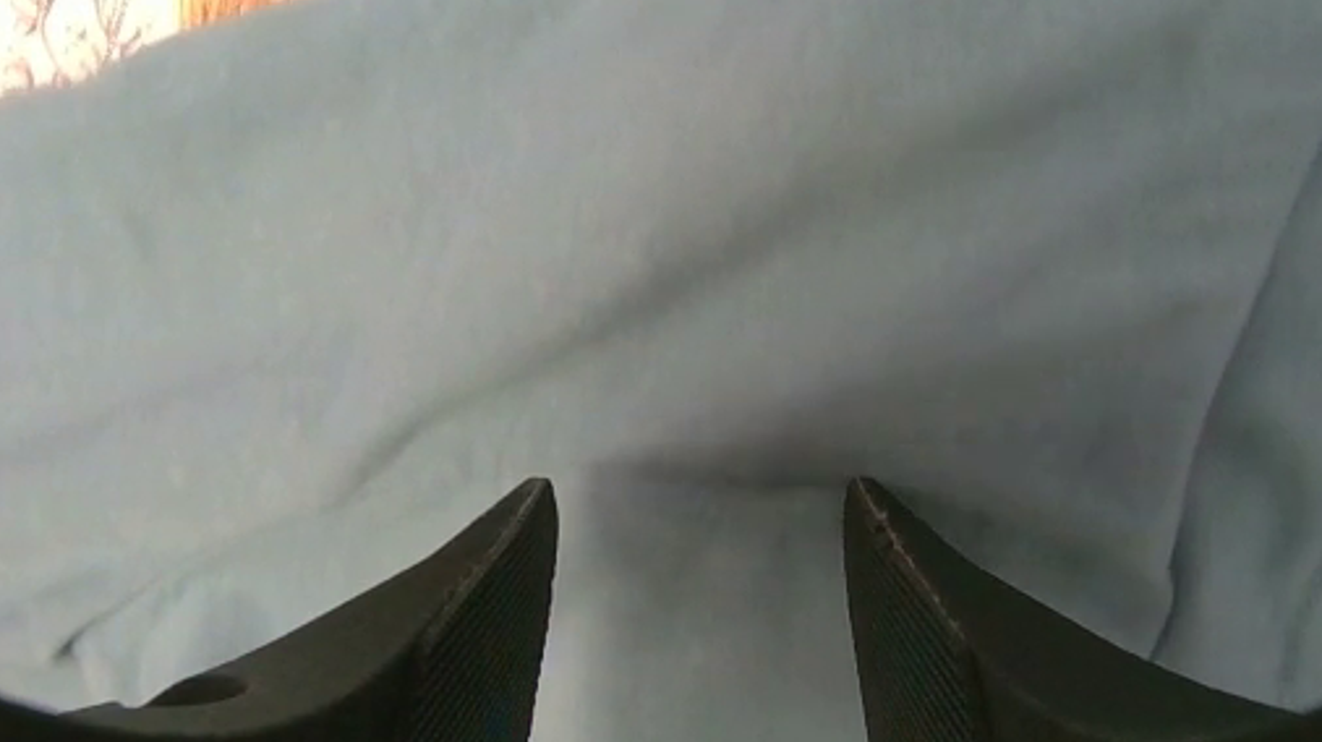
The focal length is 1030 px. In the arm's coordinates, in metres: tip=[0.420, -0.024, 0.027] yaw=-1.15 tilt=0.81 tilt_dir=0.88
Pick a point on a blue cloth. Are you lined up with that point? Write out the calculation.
Blue cloth: pixel (732, 205)
Spot straight below the gripper: (728, 484)
Offset right in the image ≈ -0.001 m
Offset up in the image ≈ 0.042 m
Image right, in the arm's axes = (cos(yaw), sin(yaw)) = (cos(-1.15), sin(-1.15)) = (0.408, -0.913)
Image up, in the arm's axes = (-sin(yaw), cos(yaw)) = (0.913, 0.408)
Move = offset right × image right + offset up × image up = -0.001 × (0.408, -0.913) + 0.042 × (0.913, 0.408) = (0.038, 0.018) m
Target = tip + move = (0.420, -0.024) + (0.038, 0.018) = (0.458, -0.006) m
Length of the move = √(0.038² + 0.018²) = 0.042 m
Lined up (within 0.02 m)? 0.042 ≥ 0.02, so no
